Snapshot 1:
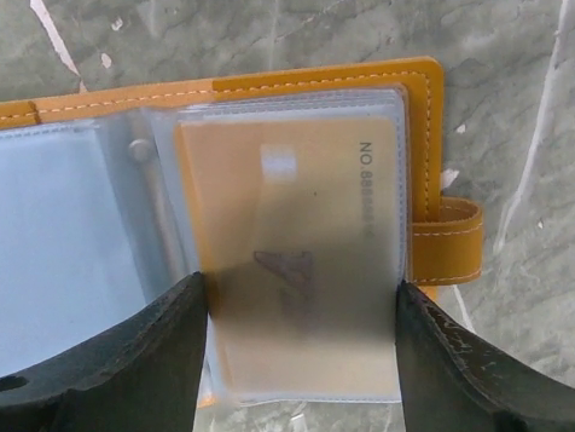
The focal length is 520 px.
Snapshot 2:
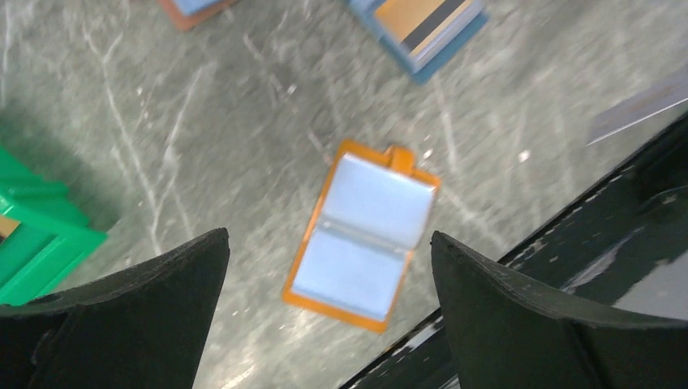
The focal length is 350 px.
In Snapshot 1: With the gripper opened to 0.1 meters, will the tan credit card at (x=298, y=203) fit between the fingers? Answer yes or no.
yes

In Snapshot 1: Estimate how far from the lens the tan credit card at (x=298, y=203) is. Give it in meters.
Estimated at 0.129 meters.

